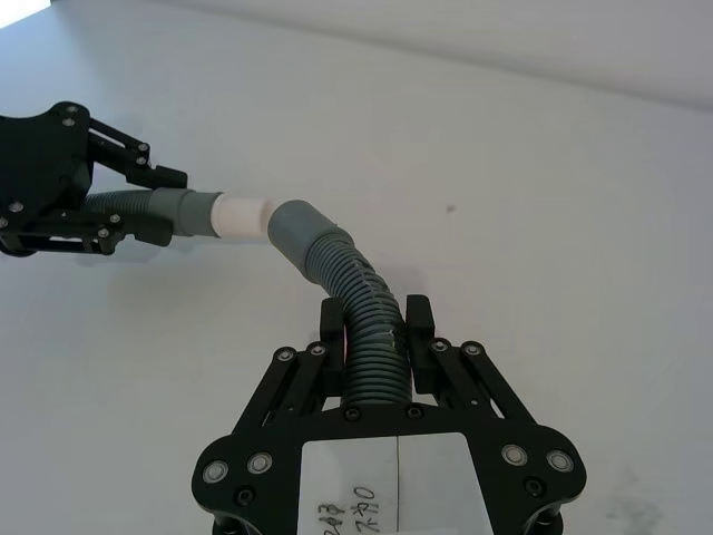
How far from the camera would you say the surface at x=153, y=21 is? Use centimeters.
37.3 cm
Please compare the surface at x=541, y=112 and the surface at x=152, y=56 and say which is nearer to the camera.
The surface at x=541, y=112
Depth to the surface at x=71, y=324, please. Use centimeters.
22.8 cm
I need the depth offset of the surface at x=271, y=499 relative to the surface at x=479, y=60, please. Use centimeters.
-23.5 cm
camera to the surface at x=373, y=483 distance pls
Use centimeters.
9.6 cm
